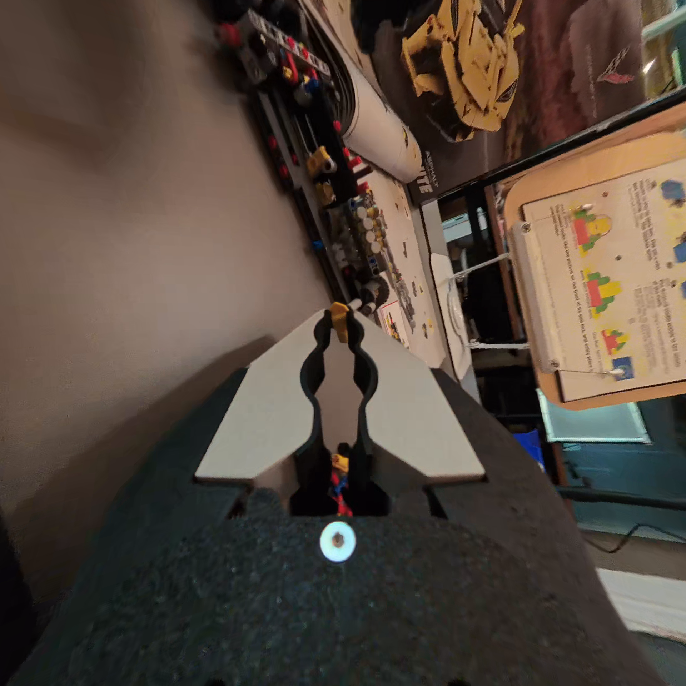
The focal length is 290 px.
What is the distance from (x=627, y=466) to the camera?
322.2 cm

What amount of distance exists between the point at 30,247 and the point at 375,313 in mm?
219

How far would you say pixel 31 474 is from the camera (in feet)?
0.248

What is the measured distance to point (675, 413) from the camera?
9.772 feet

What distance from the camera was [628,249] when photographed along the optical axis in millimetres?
385

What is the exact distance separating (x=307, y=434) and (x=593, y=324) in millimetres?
483

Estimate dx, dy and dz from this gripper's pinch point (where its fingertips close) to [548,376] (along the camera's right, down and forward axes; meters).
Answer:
(0.296, 0.064, 0.261)

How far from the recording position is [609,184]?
15.07 inches

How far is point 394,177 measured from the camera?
0.364m

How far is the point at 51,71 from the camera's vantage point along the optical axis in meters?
0.095

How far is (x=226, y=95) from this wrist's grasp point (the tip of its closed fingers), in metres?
0.138

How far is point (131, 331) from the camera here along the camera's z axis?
101 mm

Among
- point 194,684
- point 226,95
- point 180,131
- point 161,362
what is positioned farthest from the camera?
point 226,95

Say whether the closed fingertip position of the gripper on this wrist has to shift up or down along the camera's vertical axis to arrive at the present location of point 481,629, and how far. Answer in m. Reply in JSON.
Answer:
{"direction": "down", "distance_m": 0.055}

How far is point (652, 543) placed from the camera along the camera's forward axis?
3.279 m

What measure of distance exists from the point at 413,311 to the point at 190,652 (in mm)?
340

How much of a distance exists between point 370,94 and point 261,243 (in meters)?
0.198

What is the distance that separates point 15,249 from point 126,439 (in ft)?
0.206

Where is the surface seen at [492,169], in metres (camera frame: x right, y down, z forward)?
(0.201, -0.233, 0.386)

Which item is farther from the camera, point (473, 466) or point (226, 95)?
point (226, 95)

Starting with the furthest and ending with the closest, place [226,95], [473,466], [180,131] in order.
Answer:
1. [226,95]
2. [180,131]
3. [473,466]

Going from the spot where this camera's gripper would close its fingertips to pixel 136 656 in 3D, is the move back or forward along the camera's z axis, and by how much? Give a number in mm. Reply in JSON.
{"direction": "back", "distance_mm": 114}

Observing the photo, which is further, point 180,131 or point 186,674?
point 180,131

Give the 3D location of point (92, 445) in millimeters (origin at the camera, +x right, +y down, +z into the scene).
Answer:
(-76, 31, 87)

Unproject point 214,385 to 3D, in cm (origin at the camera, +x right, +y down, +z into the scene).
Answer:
(-5.5, 1.8, 12.3)

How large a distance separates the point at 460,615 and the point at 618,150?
0.564 meters

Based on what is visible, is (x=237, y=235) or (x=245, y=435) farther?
(x=237, y=235)
